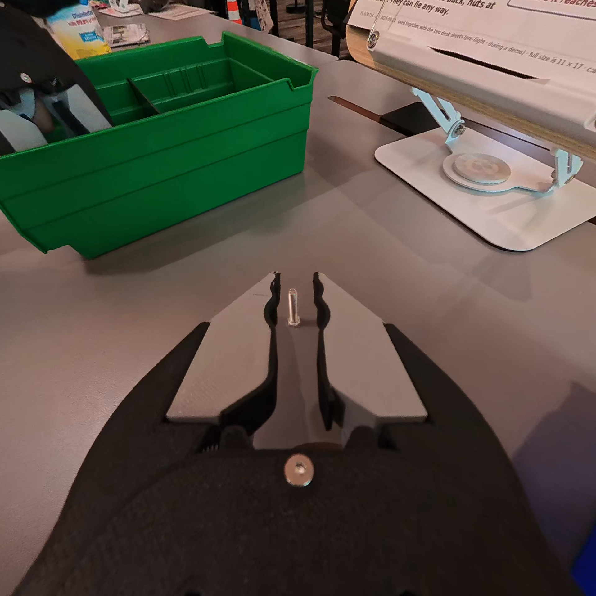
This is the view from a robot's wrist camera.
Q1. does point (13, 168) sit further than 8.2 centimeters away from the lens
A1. Yes.

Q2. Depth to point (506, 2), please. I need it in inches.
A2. Approx. 6.6 inches.

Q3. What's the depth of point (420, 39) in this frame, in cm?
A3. Approx. 20.4 centimeters.

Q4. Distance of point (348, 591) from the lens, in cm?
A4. Approx. 3.6 centimeters.

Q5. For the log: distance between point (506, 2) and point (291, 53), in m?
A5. Approx. 0.631 meters.

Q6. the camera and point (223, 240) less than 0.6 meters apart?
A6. Yes.

